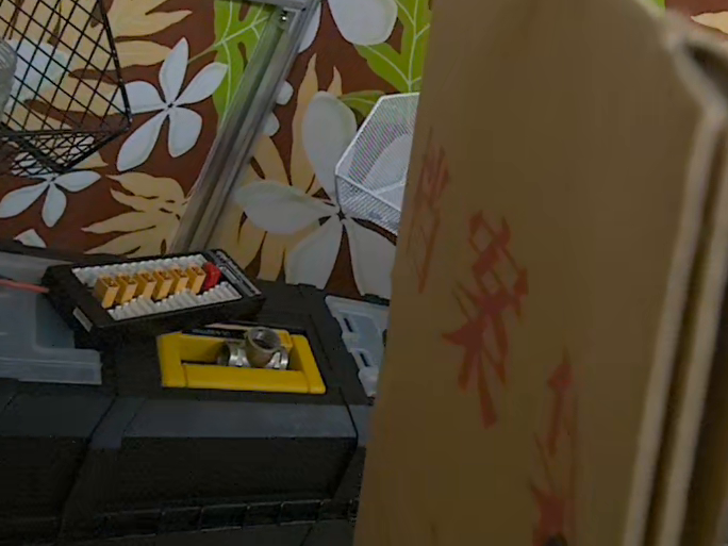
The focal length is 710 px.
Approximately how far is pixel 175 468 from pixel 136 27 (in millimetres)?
392

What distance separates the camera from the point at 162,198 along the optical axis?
3.077ft

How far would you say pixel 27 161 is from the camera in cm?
55.4

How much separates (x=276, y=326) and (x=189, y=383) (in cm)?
11.0

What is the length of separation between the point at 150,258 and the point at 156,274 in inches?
1.04

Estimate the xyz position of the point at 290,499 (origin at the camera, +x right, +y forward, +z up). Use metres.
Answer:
(-0.046, 0.631, -0.162)

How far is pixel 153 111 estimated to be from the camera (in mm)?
834

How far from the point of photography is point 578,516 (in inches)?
2.91

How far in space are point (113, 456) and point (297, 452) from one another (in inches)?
4.91

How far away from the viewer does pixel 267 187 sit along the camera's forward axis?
965 mm

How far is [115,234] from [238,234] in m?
0.142

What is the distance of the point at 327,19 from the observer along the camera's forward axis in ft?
2.871

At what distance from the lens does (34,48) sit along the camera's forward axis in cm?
68.0

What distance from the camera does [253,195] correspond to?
3.212 feet

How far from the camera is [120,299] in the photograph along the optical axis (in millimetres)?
598

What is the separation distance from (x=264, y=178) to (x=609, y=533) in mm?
923

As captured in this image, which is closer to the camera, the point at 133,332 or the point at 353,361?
the point at 133,332

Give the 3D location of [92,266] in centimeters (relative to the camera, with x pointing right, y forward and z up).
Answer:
(-18.8, 62.6, 1.0)

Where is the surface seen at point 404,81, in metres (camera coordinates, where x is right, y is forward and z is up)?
(0.050, 0.836, 0.208)
